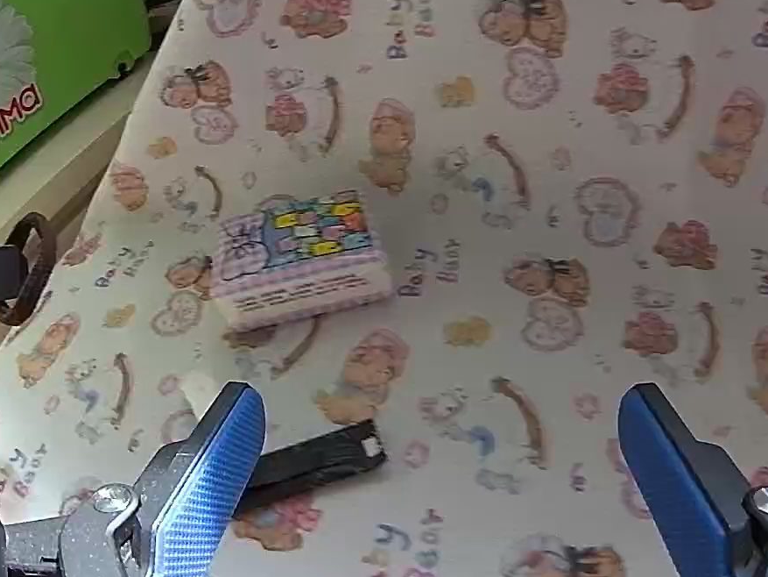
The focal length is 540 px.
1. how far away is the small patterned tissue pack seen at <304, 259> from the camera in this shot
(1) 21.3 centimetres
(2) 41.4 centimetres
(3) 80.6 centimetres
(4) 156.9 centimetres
1
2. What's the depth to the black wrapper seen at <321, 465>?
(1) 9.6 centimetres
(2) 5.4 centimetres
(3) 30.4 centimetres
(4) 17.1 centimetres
4
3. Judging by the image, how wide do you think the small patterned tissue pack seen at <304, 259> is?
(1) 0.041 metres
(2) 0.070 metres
2
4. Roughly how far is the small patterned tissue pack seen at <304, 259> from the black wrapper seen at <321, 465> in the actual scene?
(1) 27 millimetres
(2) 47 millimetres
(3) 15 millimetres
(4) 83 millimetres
4
